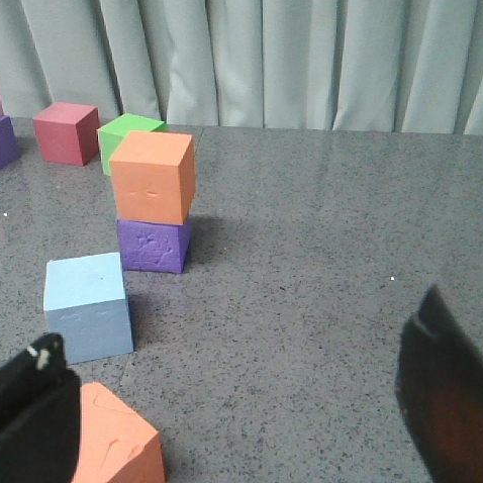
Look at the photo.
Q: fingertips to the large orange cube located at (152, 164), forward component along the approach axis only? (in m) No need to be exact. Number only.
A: 0.31
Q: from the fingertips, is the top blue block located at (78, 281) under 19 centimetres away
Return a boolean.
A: false
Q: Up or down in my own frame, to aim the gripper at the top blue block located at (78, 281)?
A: down
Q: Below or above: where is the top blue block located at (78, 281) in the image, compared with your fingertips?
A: above
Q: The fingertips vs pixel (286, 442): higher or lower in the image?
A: higher
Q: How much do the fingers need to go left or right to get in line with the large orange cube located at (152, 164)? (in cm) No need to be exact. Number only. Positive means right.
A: -7
